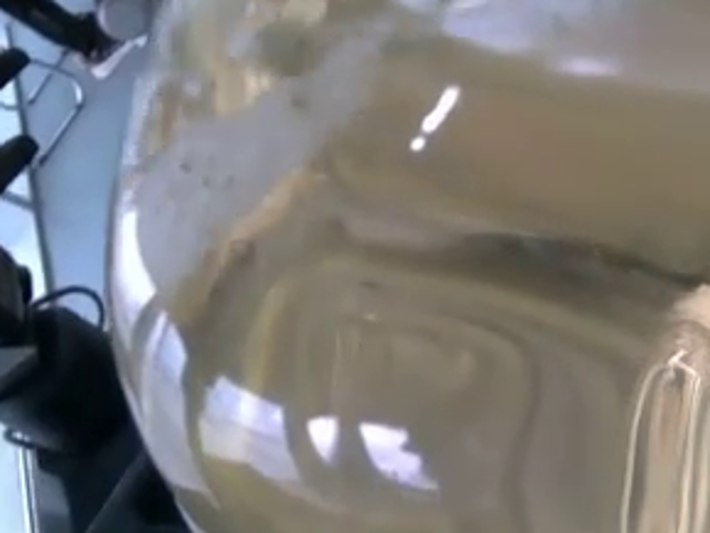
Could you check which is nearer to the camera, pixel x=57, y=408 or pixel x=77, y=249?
pixel x=57, y=408
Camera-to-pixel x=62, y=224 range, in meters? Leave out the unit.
2.88
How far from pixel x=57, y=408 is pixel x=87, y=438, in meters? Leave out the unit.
0.03
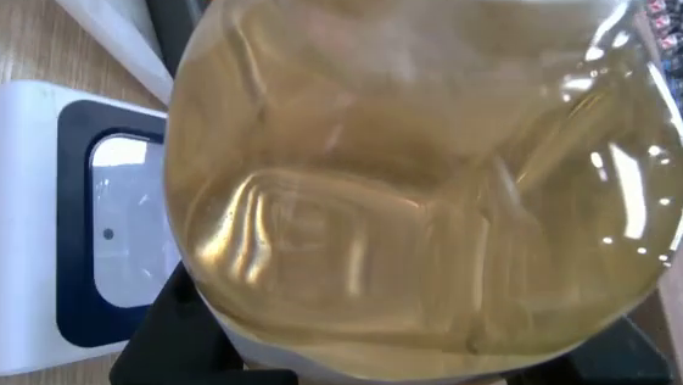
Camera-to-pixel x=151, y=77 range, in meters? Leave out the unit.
0.21
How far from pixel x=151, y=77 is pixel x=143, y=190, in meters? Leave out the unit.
0.09
